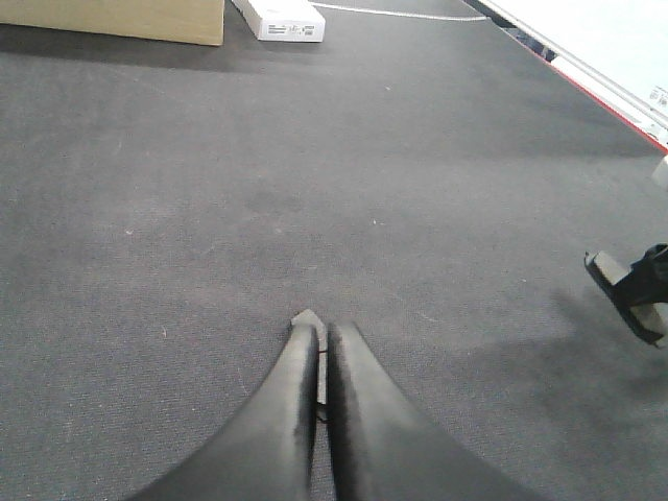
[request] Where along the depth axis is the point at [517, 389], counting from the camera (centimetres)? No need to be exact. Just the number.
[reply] 46
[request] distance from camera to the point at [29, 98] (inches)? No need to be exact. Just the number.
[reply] 28
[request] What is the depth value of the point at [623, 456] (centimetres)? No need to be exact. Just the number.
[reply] 42
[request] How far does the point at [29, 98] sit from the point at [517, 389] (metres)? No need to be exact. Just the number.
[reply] 0.71
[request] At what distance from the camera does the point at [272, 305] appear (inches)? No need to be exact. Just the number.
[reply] 19
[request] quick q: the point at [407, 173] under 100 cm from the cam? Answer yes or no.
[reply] yes
